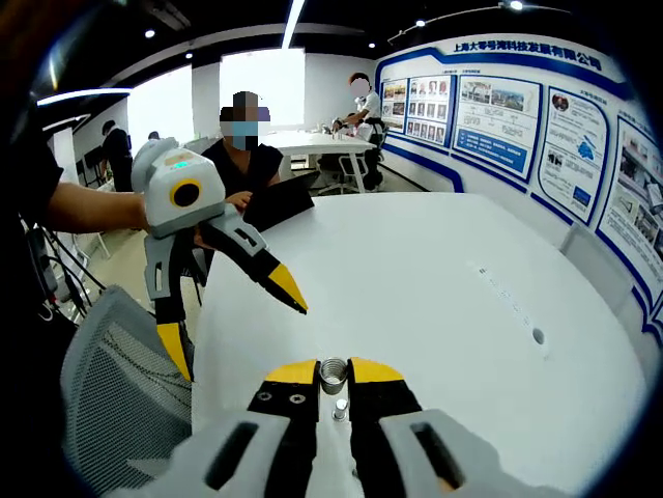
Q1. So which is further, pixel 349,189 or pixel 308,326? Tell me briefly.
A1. Comparing pixel 308,326 and pixel 349,189, the more distant object is pixel 349,189.

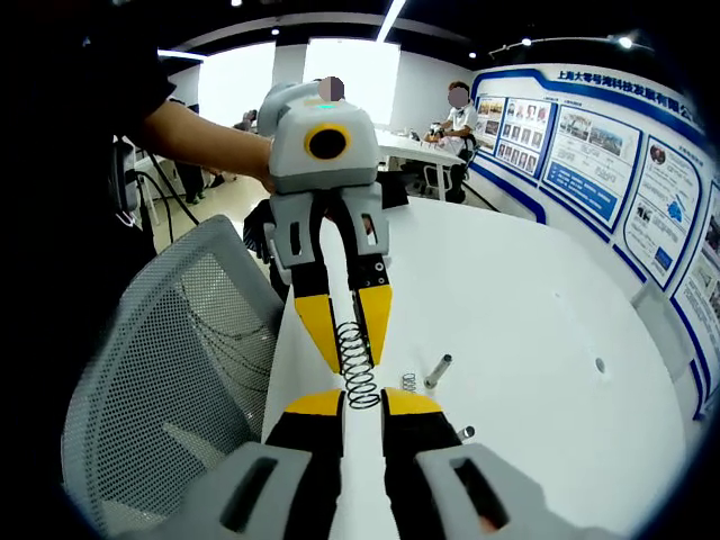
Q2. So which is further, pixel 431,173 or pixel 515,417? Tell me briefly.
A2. Comparing pixel 515,417 and pixel 431,173, the more distant object is pixel 431,173.

